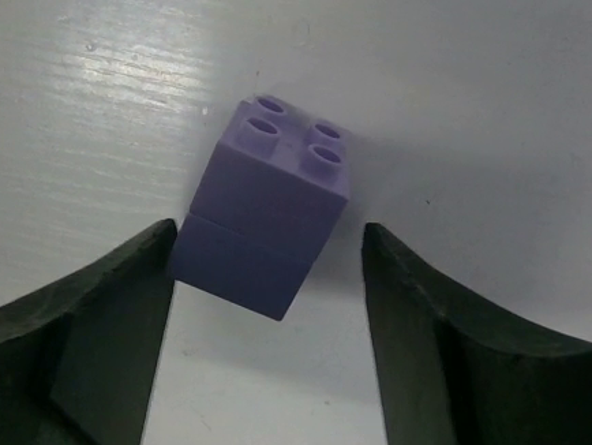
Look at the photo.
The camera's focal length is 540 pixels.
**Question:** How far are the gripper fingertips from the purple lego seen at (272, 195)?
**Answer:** About 3.5 cm.

